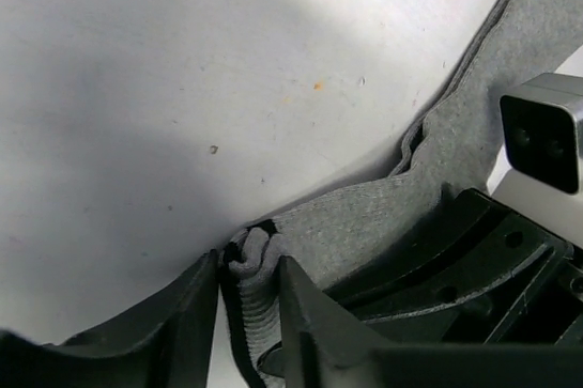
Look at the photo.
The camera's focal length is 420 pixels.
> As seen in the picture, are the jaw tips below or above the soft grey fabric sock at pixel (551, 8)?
below
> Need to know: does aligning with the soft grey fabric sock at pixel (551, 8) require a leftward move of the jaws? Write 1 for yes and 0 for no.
0
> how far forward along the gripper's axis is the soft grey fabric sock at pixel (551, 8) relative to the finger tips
approx. 12.1 cm
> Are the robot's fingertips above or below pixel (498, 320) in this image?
above
